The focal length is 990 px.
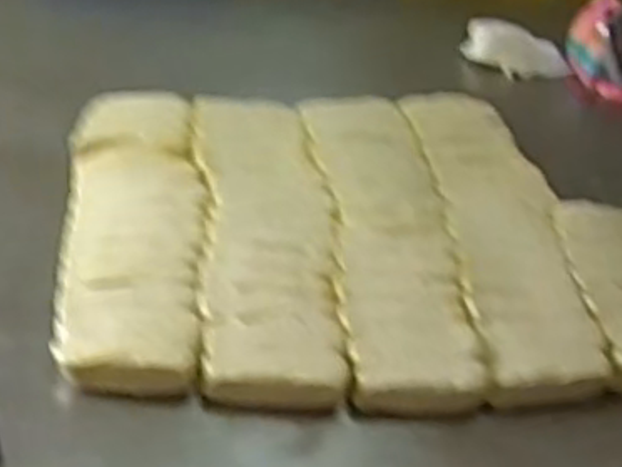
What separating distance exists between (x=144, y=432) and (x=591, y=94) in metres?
0.622

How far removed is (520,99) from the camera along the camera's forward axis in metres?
1.099

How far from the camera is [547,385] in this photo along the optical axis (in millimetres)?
712

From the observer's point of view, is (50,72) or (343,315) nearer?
(343,315)

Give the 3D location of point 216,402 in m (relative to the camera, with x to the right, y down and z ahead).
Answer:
(-0.070, 0.125, 0.719)

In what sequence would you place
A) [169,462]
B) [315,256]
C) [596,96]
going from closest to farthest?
[169,462], [315,256], [596,96]

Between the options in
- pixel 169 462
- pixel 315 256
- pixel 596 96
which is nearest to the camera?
pixel 169 462

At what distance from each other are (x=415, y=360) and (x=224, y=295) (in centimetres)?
15.2

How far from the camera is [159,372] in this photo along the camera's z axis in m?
0.709

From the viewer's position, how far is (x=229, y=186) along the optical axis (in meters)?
0.850

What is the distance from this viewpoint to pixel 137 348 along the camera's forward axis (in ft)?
2.345

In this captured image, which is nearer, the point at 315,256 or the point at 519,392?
the point at 519,392

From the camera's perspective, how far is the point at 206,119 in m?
0.938

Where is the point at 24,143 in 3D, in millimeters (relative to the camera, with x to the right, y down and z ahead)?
(-272, -85, 936)

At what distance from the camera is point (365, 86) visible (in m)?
1.095

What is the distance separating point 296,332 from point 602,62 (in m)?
0.505

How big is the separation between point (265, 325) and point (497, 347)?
174 millimetres

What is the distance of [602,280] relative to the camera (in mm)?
781

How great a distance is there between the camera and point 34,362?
74.7 centimetres

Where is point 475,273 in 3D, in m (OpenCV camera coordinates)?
(0.130, 0.033, 0.791)

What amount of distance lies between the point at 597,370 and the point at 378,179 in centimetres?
26.0

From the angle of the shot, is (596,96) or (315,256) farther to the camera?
(596,96)

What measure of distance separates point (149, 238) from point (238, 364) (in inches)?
5.72
